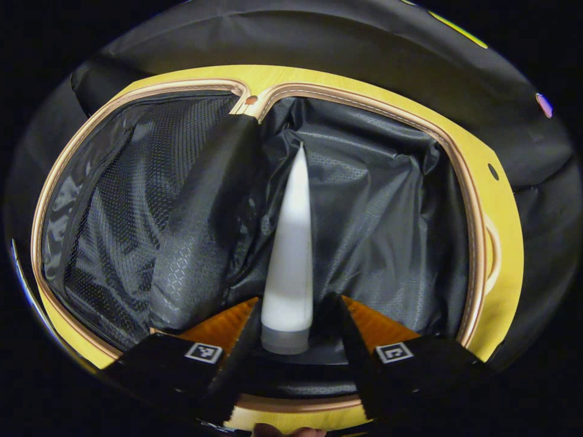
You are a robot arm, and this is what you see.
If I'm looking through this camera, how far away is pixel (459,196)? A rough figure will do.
0.14 metres.

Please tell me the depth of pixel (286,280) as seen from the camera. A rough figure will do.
0.13 metres.

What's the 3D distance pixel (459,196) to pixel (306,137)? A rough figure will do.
0.18 metres.

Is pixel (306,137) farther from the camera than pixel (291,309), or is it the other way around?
Pixel (306,137).

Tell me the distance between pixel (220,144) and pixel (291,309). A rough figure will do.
0.14 metres.

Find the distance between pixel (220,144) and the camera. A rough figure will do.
0.12 metres.

